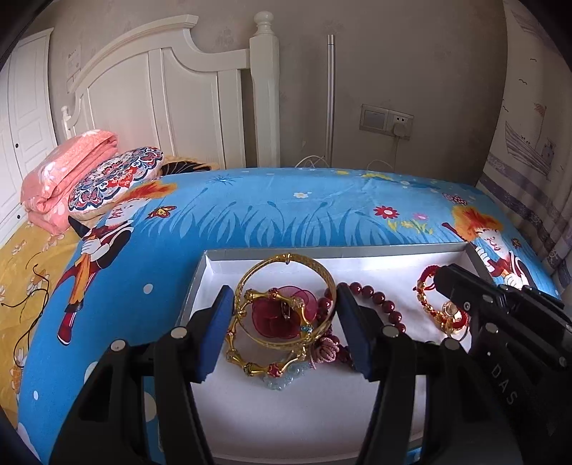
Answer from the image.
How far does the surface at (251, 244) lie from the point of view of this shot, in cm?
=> approx. 24.9 centimetres
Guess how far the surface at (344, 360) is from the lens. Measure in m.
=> approx. 0.139 metres
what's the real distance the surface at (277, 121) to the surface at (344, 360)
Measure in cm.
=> approx. 69.6 centimetres
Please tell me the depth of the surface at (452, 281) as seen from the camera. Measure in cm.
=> approx. 11.1 centimetres
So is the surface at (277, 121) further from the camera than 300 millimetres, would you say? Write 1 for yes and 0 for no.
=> 1
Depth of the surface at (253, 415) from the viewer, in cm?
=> approx. 11.3 centimetres
